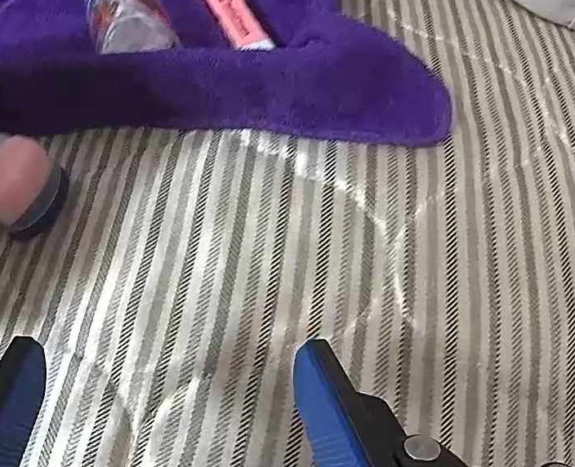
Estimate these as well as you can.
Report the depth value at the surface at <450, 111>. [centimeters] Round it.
19 cm
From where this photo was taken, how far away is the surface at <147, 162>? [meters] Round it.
0.20 m
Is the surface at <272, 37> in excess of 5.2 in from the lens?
Yes
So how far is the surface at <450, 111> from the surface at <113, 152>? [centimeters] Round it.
14 cm
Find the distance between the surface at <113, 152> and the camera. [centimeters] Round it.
20 cm
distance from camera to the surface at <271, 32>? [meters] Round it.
0.23 m
